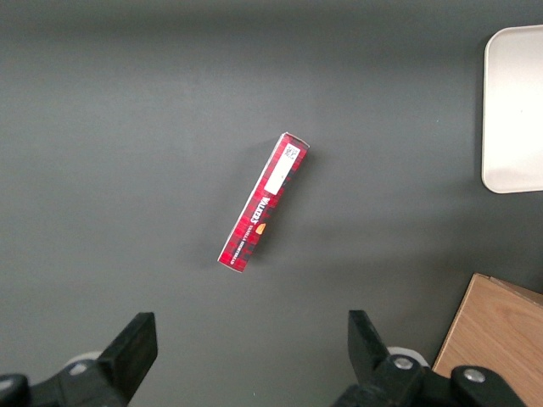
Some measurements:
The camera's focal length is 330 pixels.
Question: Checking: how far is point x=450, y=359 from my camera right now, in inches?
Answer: Around 23.2 in.

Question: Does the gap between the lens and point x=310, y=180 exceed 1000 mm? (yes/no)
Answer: no

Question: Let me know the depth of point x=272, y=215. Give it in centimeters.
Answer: The depth is 57.1 cm.

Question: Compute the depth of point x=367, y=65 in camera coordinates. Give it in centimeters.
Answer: Looks like 52.0 cm.

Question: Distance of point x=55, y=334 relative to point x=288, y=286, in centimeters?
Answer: It comes to 42.6 cm.

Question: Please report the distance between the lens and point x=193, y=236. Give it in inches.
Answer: Looks like 22.1 in.

